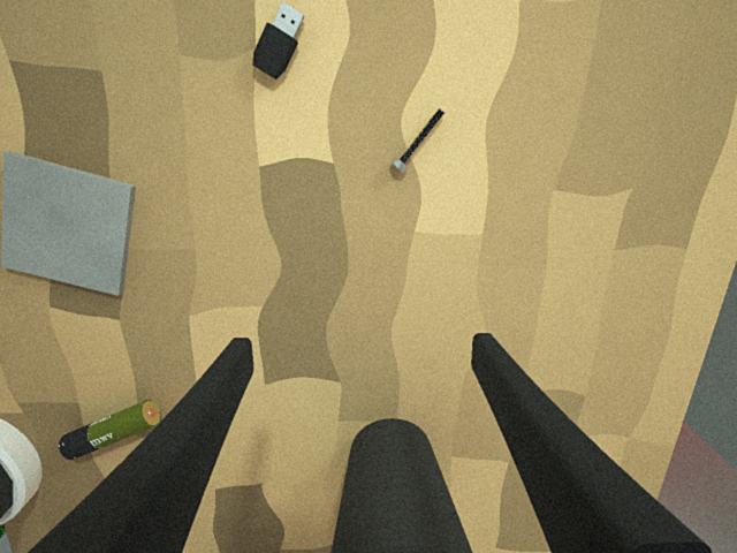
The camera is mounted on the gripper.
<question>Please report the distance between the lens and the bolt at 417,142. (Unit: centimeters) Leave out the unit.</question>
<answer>24.5</answer>
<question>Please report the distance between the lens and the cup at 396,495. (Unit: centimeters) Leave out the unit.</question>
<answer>23.8</answer>
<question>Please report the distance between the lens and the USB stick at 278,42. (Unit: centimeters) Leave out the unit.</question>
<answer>22.4</answer>
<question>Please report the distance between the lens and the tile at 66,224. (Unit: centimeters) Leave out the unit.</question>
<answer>25.7</answer>
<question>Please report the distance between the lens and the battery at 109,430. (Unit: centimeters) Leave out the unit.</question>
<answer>29.1</answer>
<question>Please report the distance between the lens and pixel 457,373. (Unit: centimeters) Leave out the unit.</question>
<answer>30.2</answer>
